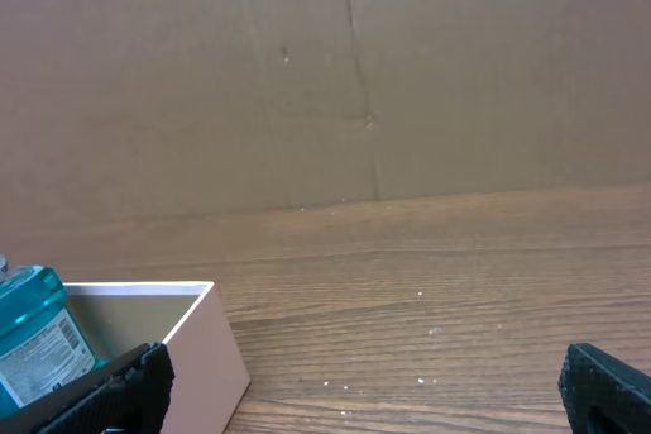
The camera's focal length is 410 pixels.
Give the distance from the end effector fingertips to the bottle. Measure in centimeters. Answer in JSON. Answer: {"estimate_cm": 30.3}
